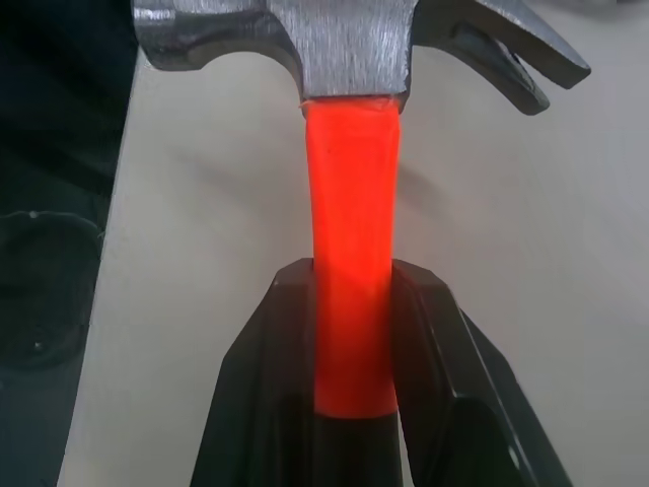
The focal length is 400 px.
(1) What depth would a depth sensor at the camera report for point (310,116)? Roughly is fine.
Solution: 3 inches.
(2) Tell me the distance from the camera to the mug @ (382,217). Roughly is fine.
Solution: Mug not found.
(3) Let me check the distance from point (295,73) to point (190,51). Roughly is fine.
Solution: 1 inch.
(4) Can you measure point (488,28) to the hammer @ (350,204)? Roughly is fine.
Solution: 2 inches.
